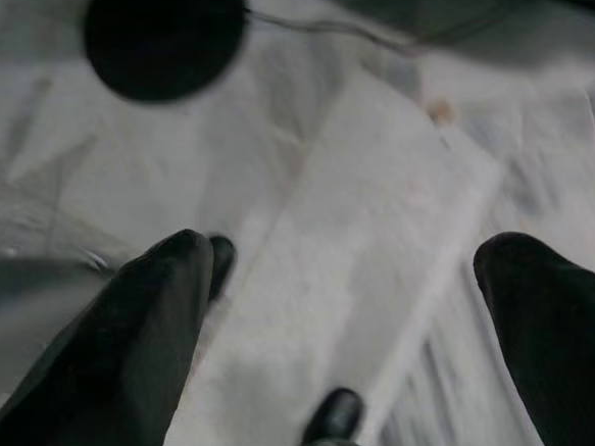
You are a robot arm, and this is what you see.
Input: Estimate how far from the lens the point at x=297, y=434 is.
Output: Estimated at 606 millimetres.
Input: Which object has the greater depth, the point at x=98, y=241 or the point at x=447, y=427?
Output: I'd go with the point at x=98, y=241.
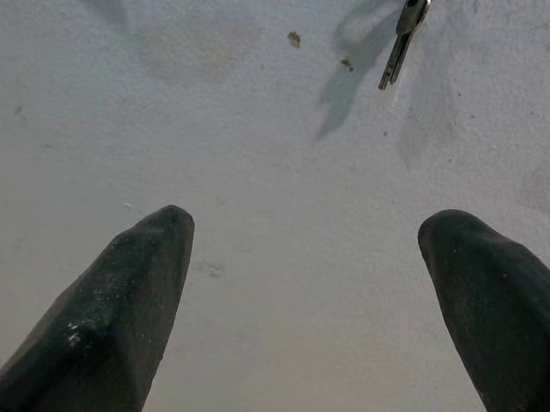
Input: Estimate how far from the lens the point at x=288, y=339 is.
Output: Estimated at 319 millimetres.
Input: Which object has the greater depth, the point at x=352, y=330 or the point at x=444, y=44?
Output: I'd go with the point at x=352, y=330.
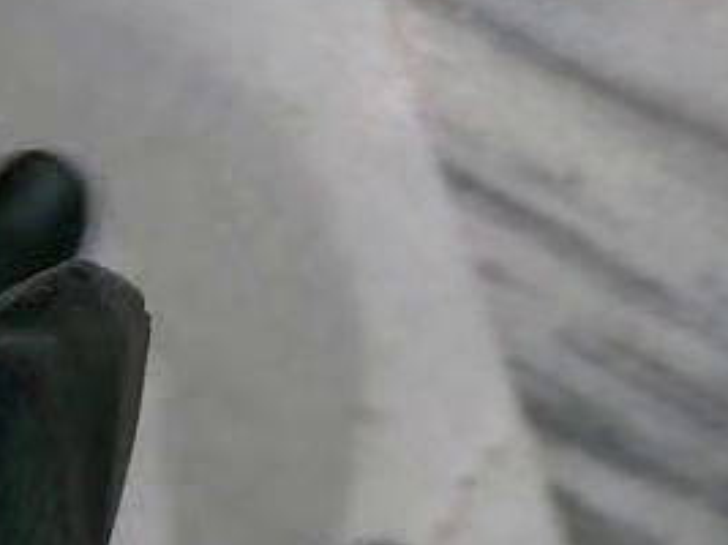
Input: Estimate how far from the lens the point at x=601, y=126 is.
Output: Estimated at 636 millimetres.
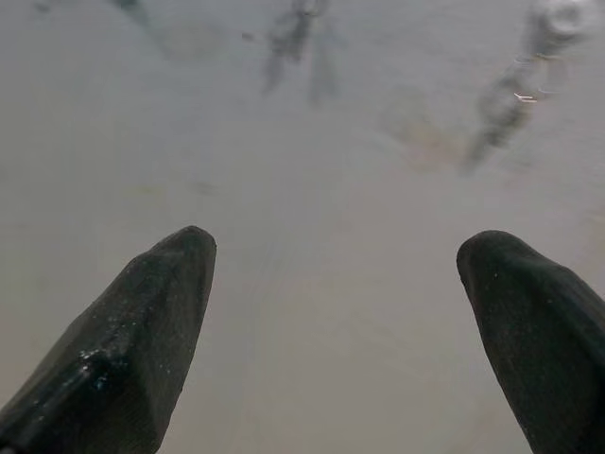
Input: Estimate how far from the lens the point at x=148, y=340 is.
Output: Estimated at 64 millimetres.
